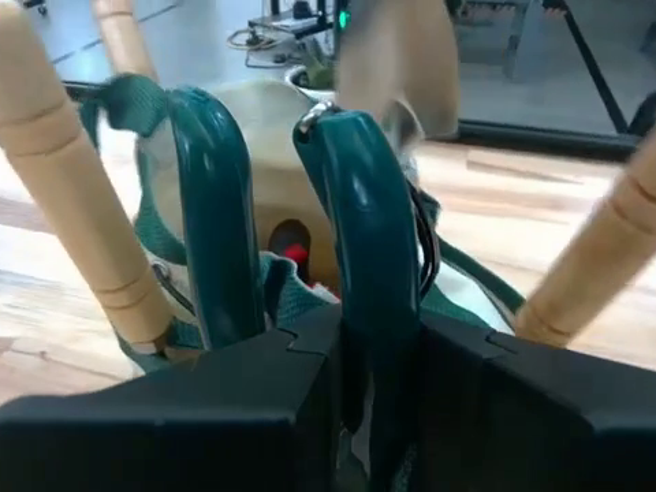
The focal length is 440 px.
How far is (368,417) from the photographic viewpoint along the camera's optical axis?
0.09m

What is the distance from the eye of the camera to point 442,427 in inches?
2.89

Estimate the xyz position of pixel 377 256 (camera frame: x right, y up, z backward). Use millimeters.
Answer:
(9, -2, -80)

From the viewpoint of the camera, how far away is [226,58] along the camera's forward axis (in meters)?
3.00

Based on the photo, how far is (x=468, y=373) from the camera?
0.07m

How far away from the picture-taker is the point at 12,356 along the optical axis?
0.26m

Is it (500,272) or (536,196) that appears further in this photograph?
(536,196)

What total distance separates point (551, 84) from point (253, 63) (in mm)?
1938

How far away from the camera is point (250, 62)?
2972mm

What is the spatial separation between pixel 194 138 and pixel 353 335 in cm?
4.9

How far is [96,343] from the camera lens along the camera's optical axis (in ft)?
0.88

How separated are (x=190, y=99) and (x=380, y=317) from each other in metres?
0.06

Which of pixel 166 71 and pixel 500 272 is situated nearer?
pixel 500 272

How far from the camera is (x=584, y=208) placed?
36.3cm

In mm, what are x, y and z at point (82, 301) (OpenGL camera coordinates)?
(-163, -37, -293)

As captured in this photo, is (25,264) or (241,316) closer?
(241,316)

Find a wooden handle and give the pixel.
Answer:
(56,163)
